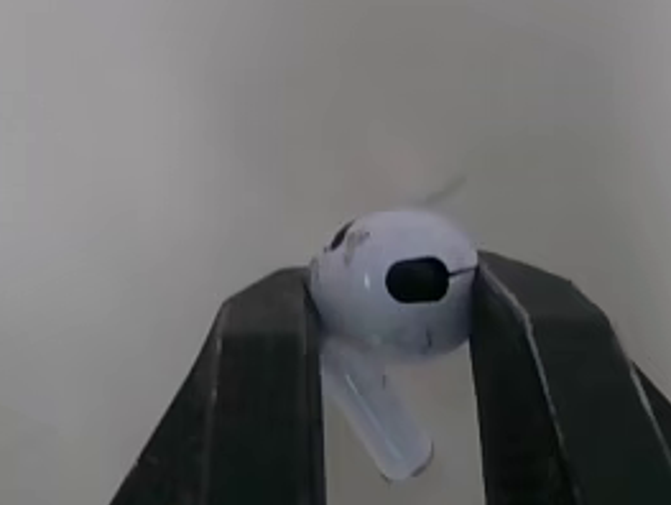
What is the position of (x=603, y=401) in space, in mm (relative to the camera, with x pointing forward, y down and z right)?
(71, 10, 19)

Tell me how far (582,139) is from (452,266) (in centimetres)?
2.5

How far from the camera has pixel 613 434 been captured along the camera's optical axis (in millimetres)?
69

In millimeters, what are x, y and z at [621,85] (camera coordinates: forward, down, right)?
(105, -18, 30)

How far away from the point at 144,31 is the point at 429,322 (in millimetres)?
42

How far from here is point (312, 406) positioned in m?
0.072

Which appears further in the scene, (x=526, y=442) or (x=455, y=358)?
(x=455, y=358)

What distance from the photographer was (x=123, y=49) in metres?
0.101

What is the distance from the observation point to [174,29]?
3.96 inches

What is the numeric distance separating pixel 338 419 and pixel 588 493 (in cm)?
4.7

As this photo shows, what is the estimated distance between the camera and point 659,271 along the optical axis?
11.0cm

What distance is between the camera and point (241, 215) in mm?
107

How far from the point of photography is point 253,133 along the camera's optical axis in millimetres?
105

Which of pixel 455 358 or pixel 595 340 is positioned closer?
pixel 595 340

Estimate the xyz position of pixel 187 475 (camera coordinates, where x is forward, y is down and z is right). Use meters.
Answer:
(0.068, 0.015, -0.010)

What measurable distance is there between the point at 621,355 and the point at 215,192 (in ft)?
0.158

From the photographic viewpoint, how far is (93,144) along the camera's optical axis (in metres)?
0.105

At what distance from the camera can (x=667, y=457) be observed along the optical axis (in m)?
0.068
